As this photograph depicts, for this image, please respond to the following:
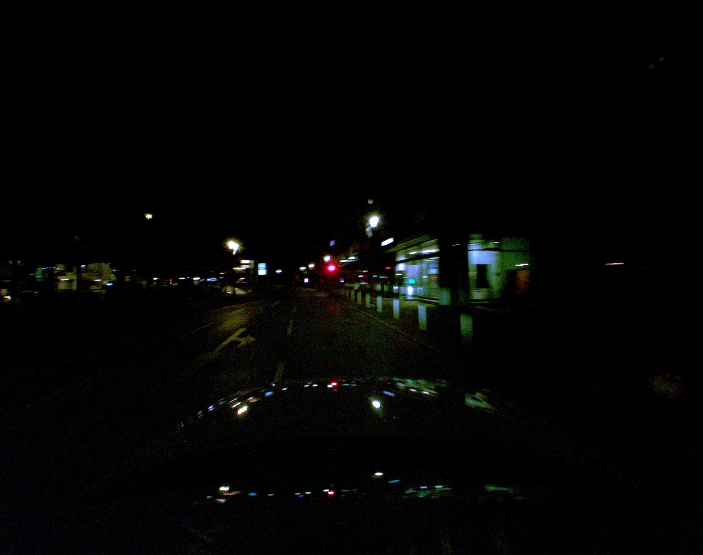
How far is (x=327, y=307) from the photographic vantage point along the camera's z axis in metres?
14.6

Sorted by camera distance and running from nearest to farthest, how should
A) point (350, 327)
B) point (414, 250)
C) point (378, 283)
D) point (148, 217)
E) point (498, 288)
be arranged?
1. point (350, 327)
2. point (498, 288)
3. point (148, 217)
4. point (414, 250)
5. point (378, 283)

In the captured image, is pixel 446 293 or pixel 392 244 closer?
pixel 446 293

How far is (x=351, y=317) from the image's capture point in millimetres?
10367

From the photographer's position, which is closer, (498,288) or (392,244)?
(498,288)

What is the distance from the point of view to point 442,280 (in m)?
13.5

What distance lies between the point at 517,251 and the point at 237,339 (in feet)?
43.7

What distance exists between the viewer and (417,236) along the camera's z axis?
507 inches

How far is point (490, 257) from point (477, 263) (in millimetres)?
826

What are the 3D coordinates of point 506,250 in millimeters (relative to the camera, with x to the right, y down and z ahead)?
(7549, -1264, 13235)

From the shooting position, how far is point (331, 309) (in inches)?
535

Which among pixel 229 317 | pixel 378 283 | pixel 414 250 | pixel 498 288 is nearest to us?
pixel 229 317

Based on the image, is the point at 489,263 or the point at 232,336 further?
the point at 489,263

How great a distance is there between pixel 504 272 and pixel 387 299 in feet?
23.3

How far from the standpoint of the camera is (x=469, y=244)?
12715 millimetres

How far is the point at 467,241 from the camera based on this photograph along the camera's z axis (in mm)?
12828

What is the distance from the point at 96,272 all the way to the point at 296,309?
5285 centimetres

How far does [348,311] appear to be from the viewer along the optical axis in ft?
40.9

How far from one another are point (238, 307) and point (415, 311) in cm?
1065

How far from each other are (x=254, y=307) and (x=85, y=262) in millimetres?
7454

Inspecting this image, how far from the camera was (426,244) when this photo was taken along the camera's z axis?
1655 centimetres

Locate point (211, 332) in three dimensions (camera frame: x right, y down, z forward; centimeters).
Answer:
(-447, 172, 812)

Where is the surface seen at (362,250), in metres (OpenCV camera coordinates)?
(0.57, -2.29, 24.35)
